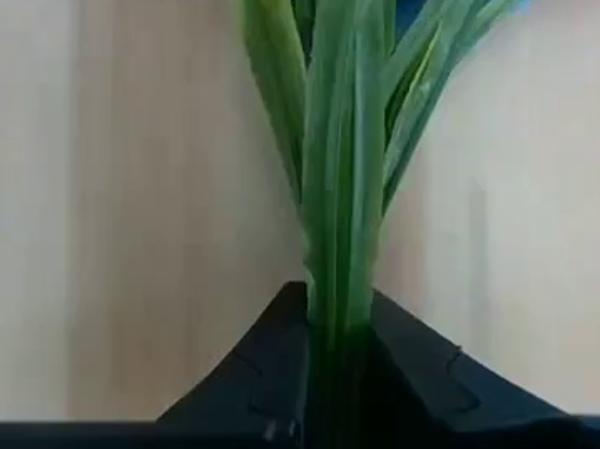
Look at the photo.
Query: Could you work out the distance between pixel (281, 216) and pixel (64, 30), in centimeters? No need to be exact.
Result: Around 6 cm, point to point.
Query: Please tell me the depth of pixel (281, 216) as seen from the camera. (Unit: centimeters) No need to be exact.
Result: Depth: 11 cm.
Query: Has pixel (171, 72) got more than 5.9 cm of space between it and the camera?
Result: Yes
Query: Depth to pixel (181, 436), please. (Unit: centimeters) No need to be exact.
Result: It's roughly 3 cm from the lens.
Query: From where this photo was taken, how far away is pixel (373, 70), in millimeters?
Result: Estimated at 91 mm.
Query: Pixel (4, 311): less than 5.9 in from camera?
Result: Yes
